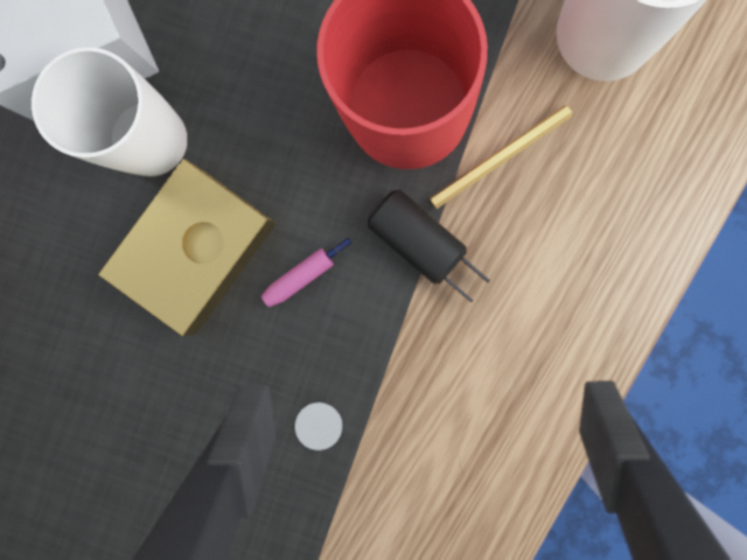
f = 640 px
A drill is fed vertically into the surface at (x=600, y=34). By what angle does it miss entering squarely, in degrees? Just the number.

89

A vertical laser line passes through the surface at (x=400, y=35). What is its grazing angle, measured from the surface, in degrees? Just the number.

3

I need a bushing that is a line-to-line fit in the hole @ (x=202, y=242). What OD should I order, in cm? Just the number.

2.0

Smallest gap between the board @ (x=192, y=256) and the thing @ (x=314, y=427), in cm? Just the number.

6.6

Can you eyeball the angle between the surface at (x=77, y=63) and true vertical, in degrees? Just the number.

1

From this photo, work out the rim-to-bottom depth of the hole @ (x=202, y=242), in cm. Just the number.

0.5

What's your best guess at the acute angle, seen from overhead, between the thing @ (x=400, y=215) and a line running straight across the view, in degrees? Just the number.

41

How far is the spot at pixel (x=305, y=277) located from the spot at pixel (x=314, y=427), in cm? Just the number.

7.5

